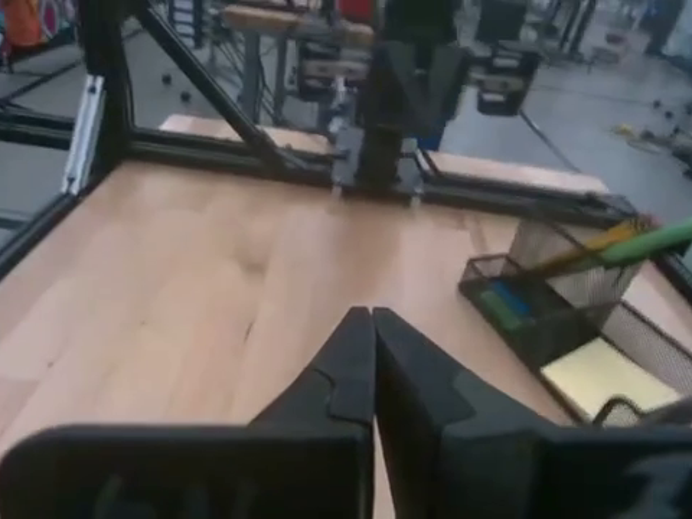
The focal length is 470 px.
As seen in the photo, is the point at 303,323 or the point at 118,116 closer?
the point at 303,323

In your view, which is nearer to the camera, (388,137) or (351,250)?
(351,250)

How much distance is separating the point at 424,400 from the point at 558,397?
14.87 inches

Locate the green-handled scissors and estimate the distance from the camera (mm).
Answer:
(665,232), 359 mm

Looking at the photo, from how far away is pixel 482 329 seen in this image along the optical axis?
1.491 feet

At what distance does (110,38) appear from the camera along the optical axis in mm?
538

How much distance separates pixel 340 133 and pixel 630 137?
4.087 metres

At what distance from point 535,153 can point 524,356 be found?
3187 mm

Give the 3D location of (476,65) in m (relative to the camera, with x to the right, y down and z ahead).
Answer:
(0.099, -0.148, 0.359)

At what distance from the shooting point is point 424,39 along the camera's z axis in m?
0.346

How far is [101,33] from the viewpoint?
1.748 feet

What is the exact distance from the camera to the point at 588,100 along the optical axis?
453.5 cm

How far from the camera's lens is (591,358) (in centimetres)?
41.8

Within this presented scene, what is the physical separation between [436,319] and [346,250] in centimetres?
13.3

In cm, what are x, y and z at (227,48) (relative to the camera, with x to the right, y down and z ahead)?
(-51.2, -90.7, 197.6)

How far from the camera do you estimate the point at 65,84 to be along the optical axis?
2943 millimetres

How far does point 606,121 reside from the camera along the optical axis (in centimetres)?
416.1
